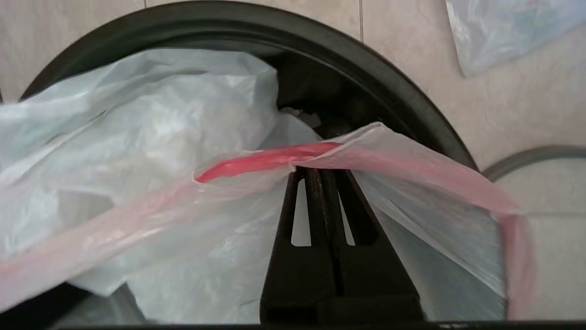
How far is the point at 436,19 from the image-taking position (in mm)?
338

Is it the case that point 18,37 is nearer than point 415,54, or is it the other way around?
point 415,54

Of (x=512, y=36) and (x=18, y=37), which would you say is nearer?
(x=512, y=36)

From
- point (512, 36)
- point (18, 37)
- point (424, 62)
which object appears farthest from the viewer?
point (18, 37)

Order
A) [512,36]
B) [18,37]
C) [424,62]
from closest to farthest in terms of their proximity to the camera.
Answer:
[512,36] → [424,62] → [18,37]

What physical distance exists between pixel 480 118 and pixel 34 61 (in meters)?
0.666

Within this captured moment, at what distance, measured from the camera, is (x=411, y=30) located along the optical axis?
34.7 cm

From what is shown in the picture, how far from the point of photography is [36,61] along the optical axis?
0.474 meters

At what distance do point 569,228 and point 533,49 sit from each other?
0.699 feet

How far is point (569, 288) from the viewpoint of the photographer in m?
0.354

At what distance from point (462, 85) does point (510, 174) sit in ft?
0.401

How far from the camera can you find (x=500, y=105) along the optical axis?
339 mm

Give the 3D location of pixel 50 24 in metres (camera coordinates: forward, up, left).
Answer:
(0.461, 0.222, 0.385)

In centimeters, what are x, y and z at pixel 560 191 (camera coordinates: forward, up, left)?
(34.0, -3.1, -31.2)

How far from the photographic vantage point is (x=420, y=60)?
1.148 ft

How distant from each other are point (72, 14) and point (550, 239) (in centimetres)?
73.6

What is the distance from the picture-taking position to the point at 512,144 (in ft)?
1.126

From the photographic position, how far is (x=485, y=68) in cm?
32.7

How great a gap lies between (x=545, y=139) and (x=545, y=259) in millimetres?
147

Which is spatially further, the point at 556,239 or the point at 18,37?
the point at 18,37

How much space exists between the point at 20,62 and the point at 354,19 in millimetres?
536

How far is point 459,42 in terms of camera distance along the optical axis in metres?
0.316

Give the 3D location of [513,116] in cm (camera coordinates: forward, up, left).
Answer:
(33.8, 5.7, -25.6)
